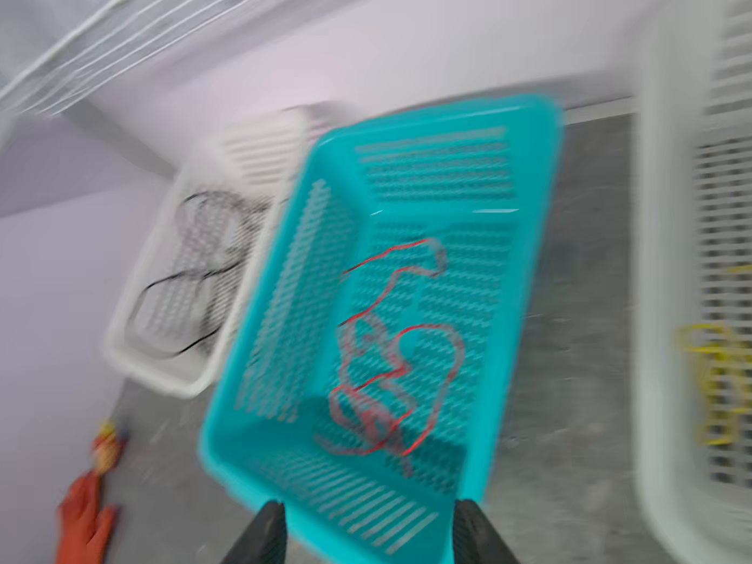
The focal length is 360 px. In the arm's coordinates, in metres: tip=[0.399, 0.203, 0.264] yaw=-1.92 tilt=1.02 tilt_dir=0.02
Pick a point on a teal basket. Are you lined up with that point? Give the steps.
Teal basket: at (444, 172)
Where the gripper would land if it went straight down: (524, 504)
Error right in the picture ≈ -0.016 m
Error up in the picture ≈ 0.286 m
Picture right, in the arm's axes = (cos(yaw), sin(yaw)) = (cos(-1.92), sin(-1.92)) = (-0.342, -0.940)
Picture up, in the arm's axes = (-sin(yaw), cos(yaw)) = (0.940, -0.342)
Move = error right × picture right + error up × picture up = -0.016 × (-0.342, -0.940) + 0.286 × (0.940, -0.342) = (0.274, -0.083) m
Goal = tip + move = (0.399, 0.203) + (0.274, -0.083) = (0.673, 0.120) m
Length of the move = √(0.274² + (-0.083)²) = 0.286 m
Lined up (within 0.02 m)? 0.286 ≥ 0.02, so no
